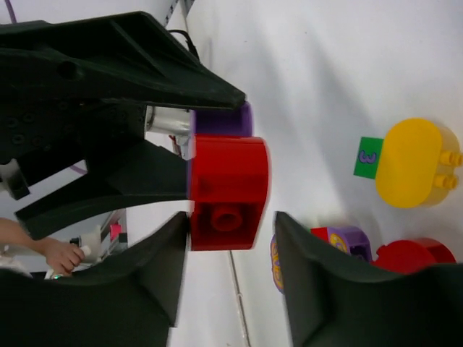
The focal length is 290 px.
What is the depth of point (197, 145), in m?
0.118
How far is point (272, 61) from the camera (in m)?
0.369
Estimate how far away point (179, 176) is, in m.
0.196
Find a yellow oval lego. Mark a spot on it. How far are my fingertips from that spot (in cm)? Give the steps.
Where the fingertips would meet: pixel (231, 218), depth ≈ 14.9 cm
Yellow oval lego: pixel (420, 158), depth ≈ 18.8 cm
Ahead = object depth - fingertip depth = 18.8 - 14.9 = 3.9 cm
Right of the fingertips ≈ 12.5 cm
Down from the fingertips ≈ -3.4 cm
Total distance = sqrt(ahead^2 + right^2 + down^2) = sqrt(3.9^2 + 12.5^2 + (-3.4)^2) = 13.5 cm
